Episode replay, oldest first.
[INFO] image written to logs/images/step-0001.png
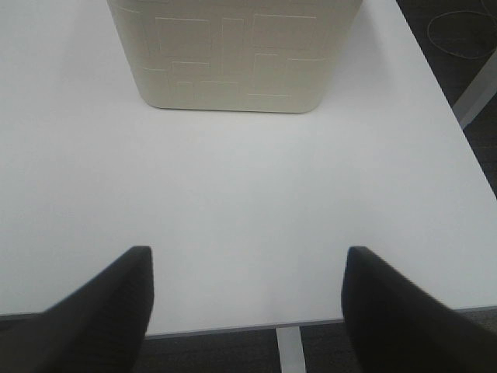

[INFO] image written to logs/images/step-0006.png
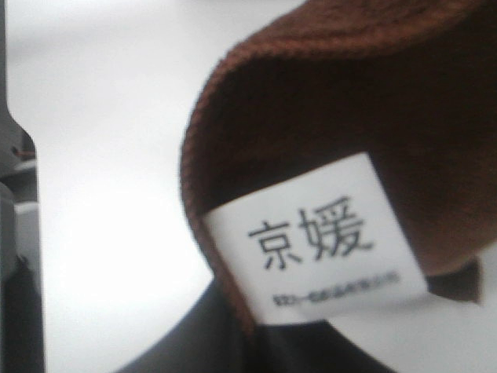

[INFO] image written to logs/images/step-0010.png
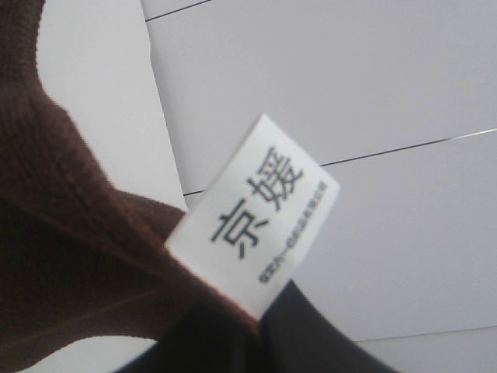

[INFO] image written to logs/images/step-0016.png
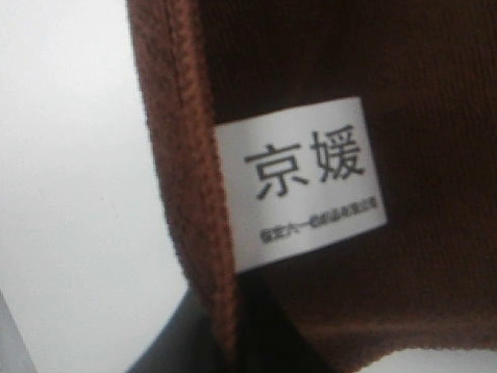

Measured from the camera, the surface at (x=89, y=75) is 13 cm away.
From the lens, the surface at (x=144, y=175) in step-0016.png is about 14 cm away.
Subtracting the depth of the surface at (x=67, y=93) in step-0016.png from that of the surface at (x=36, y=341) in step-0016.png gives 3 cm.
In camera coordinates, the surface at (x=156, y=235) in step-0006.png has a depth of 27 cm.
